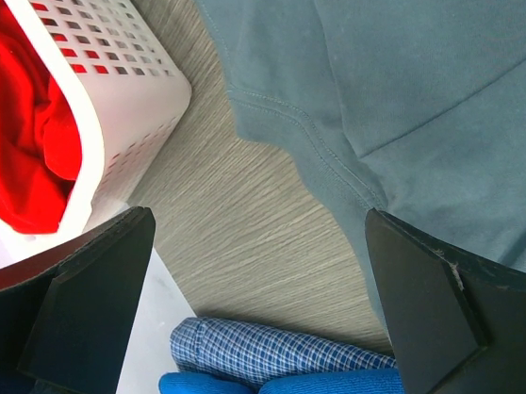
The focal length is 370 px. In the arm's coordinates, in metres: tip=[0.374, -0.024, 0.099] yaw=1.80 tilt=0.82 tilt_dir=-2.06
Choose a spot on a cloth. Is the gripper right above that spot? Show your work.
Cloth: at (23, 142)
Where the gripper would land: (354, 160)
Error right in the image ≈ -0.197 m
Error up in the image ≈ -0.002 m
Image right, in the arm's axes = (cos(yaw), sin(yaw)) = (cos(1.80), sin(1.80)) = (-0.227, 0.974)
Image up, in the arm's axes = (-sin(yaw), cos(yaw)) = (-0.974, -0.227)
Move = error right * image right + error up * image up = -0.197 * (-0.227, 0.974) + (-0.002) * (-0.974, -0.227) = (0.047, -0.191) m
Target = tip + move = (0.374, -0.024) + (0.047, -0.191) = (0.421, -0.215) m
Distance to move = sqrt(0.047^2 + (-0.191)^2) = 0.197 m
Lined up (within 0.02 m)? 0.197 >= 0.02, so no
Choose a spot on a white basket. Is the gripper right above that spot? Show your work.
White basket: at (127, 93)
Where the gripper would land: (354, 160)
Error right in the image ≈ -0.109 m
Error up in the image ≈ 0.036 m
Image right, in the arm's axes = (cos(yaw), sin(yaw)) = (cos(1.80), sin(1.80)) = (-0.227, 0.974)
Image up, in the arm's axes = (-sin(yaw), cos(yaw)) = (-0.974, -0.227)
Move = error right * image right + error up * image up = -0.109 * (-0.227, 0.974) + 0.036 * (-0.974, -0.227) = (-0.010, -0.114) m
Target = tip + move = (0.374, -0.024) + (-0.010, -0.114) = (0.364, -0.138) m
Distance to move = sqrt((-0.010)^2 + (-0.114)^2) = 0.114 m
Lined up (within 0.02 m)? 0.114 >= 0.02, so no
